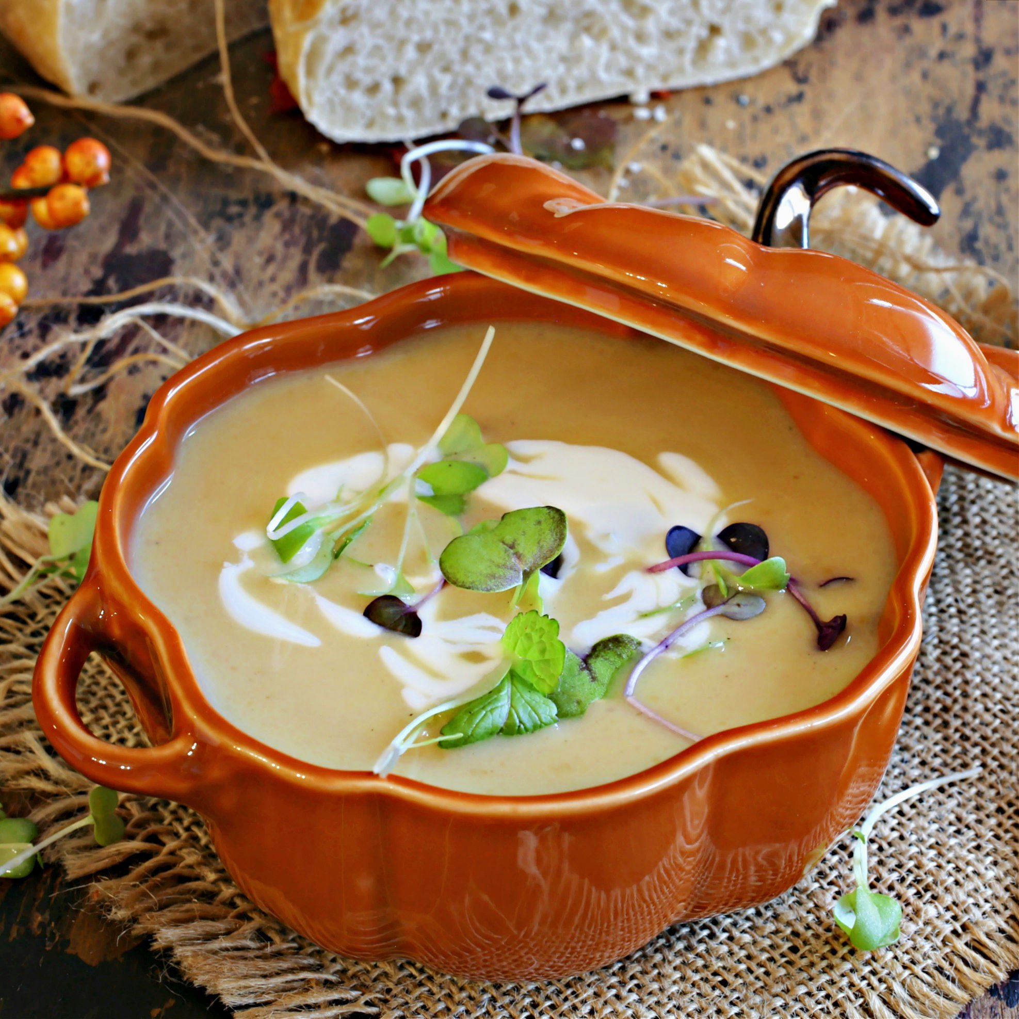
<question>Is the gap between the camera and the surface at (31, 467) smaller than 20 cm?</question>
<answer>No.</answer>
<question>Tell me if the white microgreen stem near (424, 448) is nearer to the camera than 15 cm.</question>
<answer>No.</answer>
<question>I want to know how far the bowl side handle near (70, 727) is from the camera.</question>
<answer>26.1 cm.</answer>
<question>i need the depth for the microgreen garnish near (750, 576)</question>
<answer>28.5 cm.</answer>
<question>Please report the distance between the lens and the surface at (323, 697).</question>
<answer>27.5 cm.</answer>
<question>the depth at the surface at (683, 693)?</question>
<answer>27.5 cm.</answer>
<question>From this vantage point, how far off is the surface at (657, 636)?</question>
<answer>28.5 cm.</answer>
